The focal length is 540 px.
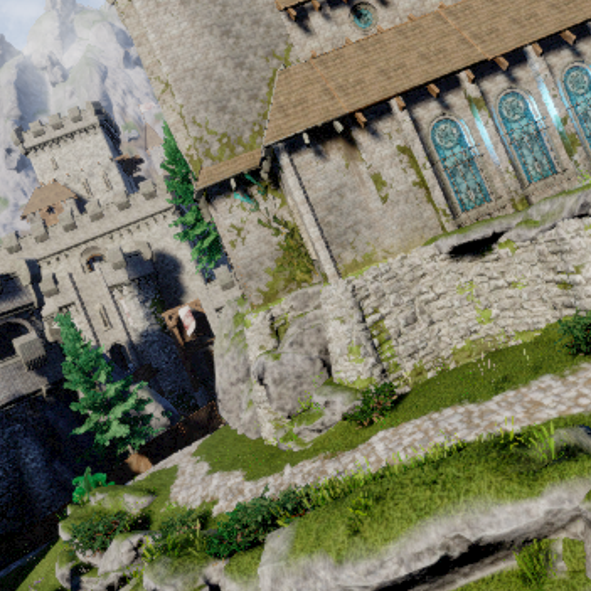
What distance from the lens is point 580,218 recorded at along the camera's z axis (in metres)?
15.9

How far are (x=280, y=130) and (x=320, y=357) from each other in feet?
28.9

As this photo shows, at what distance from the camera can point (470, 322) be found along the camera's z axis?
1948cm

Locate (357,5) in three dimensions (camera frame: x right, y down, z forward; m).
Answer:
(2.80, -13.18, 23.46)

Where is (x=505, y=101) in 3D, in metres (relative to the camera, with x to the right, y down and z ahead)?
(8.41, -7.81, 21.07)

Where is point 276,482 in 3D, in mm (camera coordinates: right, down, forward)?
(-603, 5819, 17535)

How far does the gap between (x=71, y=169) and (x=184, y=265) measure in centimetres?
2372

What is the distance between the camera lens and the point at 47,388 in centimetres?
3527

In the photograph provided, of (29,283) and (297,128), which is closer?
(297,128)

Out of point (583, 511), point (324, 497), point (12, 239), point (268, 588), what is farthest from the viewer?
point (12, 239)

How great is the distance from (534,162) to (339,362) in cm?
1124

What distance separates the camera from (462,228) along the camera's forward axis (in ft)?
65.2

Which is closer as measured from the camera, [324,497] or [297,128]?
[324,497]

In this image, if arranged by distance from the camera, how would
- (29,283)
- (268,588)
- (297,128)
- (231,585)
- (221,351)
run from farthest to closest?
(29,283) > (221,351) > (297,128) > (231,585) > (268,588)

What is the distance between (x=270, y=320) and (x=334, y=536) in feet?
41.1

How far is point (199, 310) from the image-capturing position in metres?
53.0

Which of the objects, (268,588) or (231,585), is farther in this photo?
(231,585)

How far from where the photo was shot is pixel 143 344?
177ft

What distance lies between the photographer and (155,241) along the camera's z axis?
57.8m

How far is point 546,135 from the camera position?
2092 cm

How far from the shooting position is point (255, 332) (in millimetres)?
22444

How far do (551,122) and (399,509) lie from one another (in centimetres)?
1764

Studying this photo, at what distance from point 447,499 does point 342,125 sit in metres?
14.8
